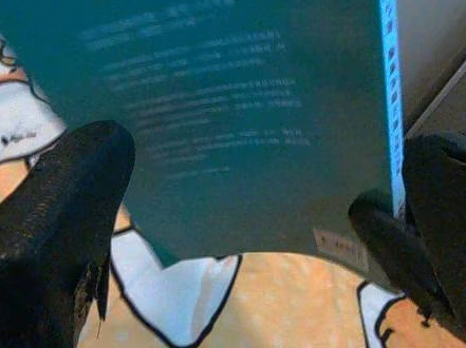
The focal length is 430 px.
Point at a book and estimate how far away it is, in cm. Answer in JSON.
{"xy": [202, 3], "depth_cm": 13.0}
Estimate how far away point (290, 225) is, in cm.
22.2
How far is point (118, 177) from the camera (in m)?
0.093
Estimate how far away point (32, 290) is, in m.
0.059
